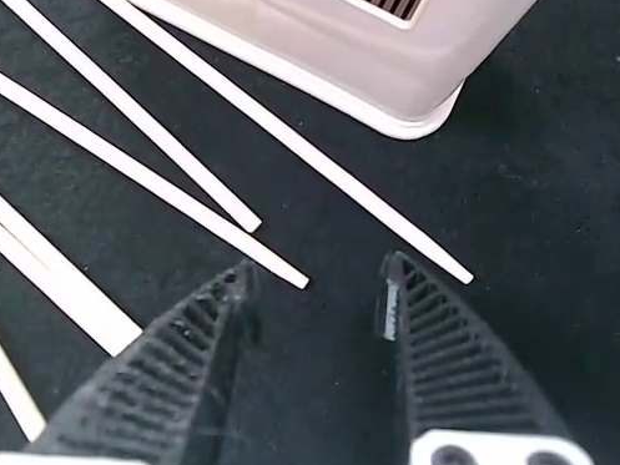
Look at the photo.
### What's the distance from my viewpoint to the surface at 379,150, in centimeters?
The depth of the surface at 379,150 is 19.4 centimeters.

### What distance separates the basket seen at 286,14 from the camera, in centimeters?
Along the camera's viewing axis, the basket seen at 286,14 is 16.4 centimeters out.

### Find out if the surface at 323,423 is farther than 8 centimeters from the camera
yes

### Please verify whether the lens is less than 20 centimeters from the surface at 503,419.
yes

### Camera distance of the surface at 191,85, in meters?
The surface at 191,85 lies at roughly 0.192 meters from the camera.

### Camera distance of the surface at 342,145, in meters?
The surface at 342,145 has a depth from the camera of 0.193 meters.

